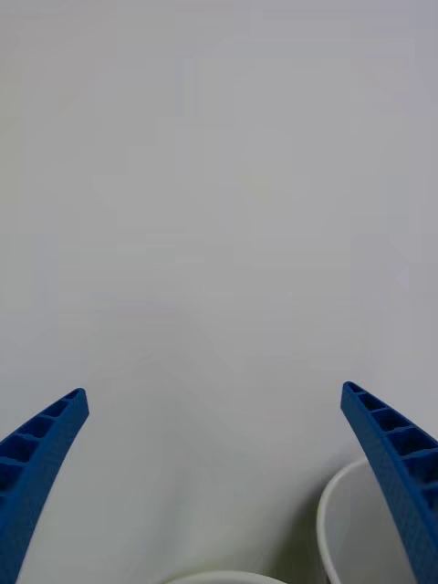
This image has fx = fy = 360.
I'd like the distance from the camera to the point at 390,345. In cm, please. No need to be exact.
About 37 cm.

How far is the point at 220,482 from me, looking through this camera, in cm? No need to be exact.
Roughly 27 cm from the viewpoint.

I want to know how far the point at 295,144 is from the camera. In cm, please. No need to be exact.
30 cm from the camera.

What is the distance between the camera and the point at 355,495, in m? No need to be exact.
About 0.33 m.

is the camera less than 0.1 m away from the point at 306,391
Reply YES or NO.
NO.

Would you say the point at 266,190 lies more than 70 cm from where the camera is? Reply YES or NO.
NO.

